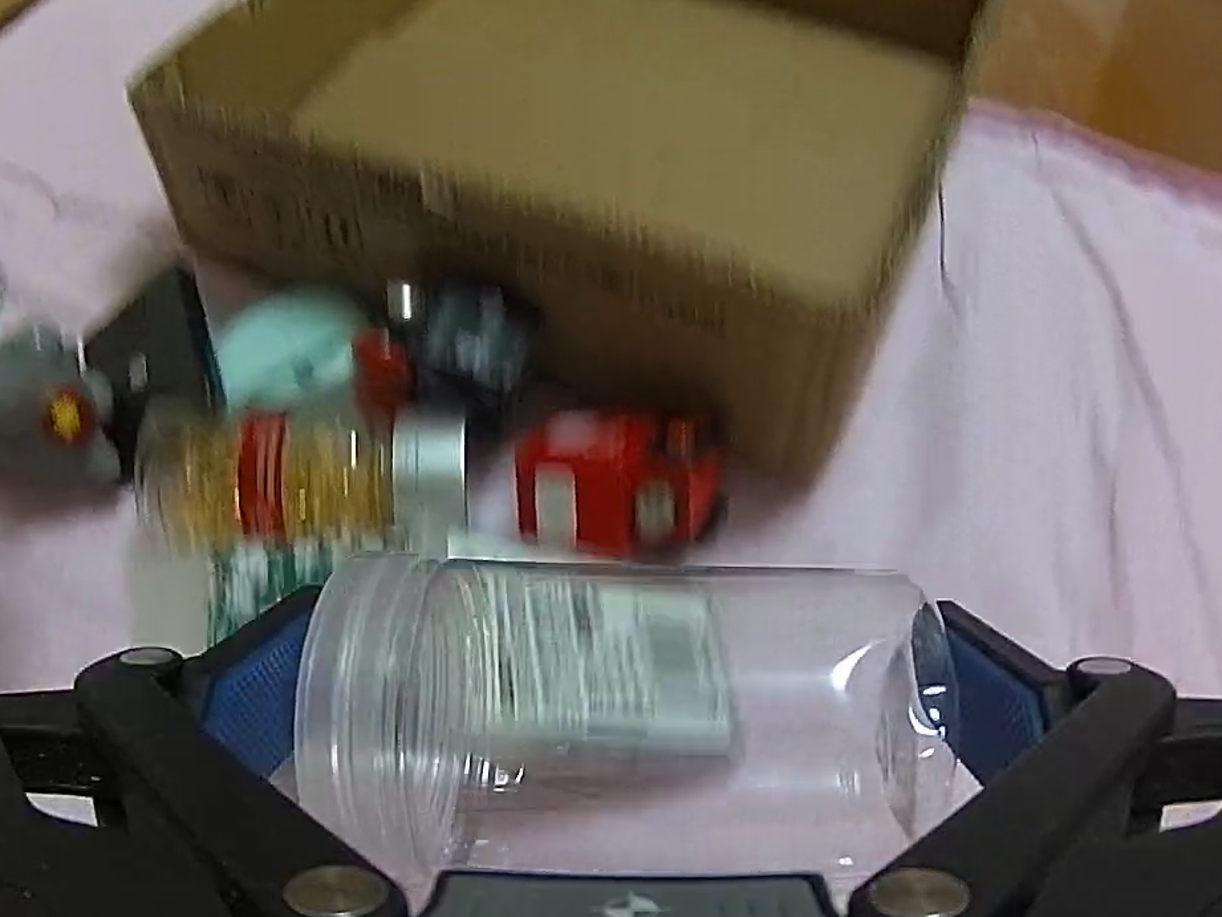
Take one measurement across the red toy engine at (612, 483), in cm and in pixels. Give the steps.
Physical size ≈ 5.3 cm
Endpoints: (516, 483), (721, 483)
Size in pixels = 721 - 516 = 205 px
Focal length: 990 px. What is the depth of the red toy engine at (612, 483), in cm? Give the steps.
Depth = focal length × physical size / size in pixels = 990 × 5.3 / 205 = 25.6 cm
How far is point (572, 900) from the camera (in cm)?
5.7
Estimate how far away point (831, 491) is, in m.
0.296
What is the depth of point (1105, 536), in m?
0.285
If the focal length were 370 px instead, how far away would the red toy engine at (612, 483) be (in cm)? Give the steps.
Depth = focal length × physical size / size in pixels = 370 × 5.3 / 205 = 9.6 cm
